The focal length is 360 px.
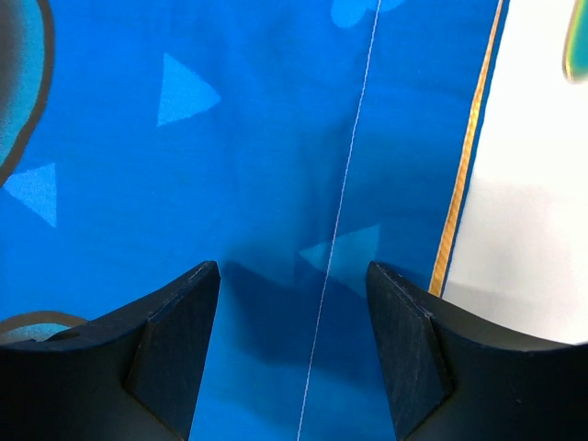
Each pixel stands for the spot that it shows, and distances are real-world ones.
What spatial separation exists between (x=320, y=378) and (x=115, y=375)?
10.9 cm

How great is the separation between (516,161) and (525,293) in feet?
0.17

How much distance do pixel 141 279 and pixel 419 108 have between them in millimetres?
146

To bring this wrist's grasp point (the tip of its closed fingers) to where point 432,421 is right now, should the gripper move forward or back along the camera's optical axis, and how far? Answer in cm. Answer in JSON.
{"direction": "back", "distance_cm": 7.0}

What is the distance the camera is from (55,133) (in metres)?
0.18

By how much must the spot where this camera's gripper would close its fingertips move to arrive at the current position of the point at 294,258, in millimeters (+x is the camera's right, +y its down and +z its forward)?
(2, -4, 7)

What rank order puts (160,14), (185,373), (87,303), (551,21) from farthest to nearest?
(87,303) > (160,14) > (551,21) > (185,373)

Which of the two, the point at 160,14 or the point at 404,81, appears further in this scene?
the point at 160,14

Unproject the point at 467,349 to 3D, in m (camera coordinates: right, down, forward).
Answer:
(0.031, 0.023, 0.063)

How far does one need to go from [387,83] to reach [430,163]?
3.6 centimetres

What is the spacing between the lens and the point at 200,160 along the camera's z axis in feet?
0.53

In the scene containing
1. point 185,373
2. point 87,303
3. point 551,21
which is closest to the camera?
point 185,373

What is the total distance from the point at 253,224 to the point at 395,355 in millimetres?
80

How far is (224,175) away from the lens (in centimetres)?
16.0

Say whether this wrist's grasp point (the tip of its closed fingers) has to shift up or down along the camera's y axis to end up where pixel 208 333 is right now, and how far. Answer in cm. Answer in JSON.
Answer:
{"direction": "down", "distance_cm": 2.1}

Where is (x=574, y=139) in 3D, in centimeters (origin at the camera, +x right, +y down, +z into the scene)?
(10.2, -2.9, 12.9)

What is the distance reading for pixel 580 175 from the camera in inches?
5.09

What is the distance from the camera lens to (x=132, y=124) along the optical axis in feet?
0.56

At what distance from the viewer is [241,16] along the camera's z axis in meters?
0.15

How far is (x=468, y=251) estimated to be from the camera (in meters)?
0.14

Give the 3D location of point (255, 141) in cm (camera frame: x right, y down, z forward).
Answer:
(-1.5, -3.3, 15.6)

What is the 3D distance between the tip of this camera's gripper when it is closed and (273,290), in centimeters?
1.6

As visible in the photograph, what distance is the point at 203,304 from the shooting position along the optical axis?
126 millimetres

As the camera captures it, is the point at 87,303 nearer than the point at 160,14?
No

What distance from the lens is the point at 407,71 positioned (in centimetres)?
14.0

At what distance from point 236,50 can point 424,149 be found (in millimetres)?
88
